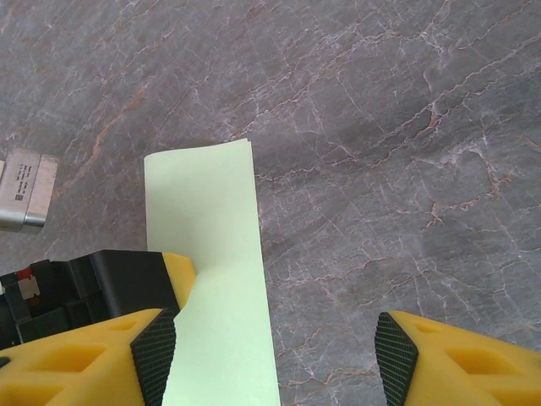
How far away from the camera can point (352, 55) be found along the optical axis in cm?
21.0

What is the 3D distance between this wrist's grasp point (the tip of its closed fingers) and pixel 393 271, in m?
0.113

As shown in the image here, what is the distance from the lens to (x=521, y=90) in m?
0.166

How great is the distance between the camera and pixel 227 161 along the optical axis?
9.65 inches

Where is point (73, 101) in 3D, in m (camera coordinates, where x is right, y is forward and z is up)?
(-0.213, 0.347, 0.104)

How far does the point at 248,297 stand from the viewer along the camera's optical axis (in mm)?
225

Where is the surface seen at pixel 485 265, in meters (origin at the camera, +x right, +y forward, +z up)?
(0.107, 0.165, -0.033)

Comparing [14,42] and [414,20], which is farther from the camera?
[14,42]

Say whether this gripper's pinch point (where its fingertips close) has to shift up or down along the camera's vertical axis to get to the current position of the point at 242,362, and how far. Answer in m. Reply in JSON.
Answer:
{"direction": "down", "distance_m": 0.074}

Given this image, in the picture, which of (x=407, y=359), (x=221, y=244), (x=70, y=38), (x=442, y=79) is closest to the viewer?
(x=407, y=359)

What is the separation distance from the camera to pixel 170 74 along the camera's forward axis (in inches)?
11.18

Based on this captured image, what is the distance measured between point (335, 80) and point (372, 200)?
82 mm

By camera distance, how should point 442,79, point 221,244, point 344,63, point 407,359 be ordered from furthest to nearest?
1. point 221,244
2. point 344,63
3. point 442,79
4. point 407,359

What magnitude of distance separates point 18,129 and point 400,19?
0.431 metres

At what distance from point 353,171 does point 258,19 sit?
0.141 m

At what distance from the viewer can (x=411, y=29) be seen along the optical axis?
19.5 centimetres

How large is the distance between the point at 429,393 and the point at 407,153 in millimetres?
147

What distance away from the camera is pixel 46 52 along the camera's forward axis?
38.4 cm

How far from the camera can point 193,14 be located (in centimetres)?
27.9

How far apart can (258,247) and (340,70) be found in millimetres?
128

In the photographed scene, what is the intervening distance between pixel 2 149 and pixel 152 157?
263 millimetres

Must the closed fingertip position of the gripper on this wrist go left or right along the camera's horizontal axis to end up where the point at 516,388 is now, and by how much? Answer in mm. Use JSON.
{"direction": "right", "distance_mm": 42}

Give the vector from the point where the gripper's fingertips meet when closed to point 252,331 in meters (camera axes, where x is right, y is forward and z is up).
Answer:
(-0.015, 0.127, -0.052)

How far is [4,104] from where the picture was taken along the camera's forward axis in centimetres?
41.6

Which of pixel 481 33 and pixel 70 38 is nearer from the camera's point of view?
pixel 481 33

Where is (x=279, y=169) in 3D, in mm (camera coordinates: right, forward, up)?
(4, 225, 21)

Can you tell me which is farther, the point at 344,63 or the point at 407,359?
the point at 344,63
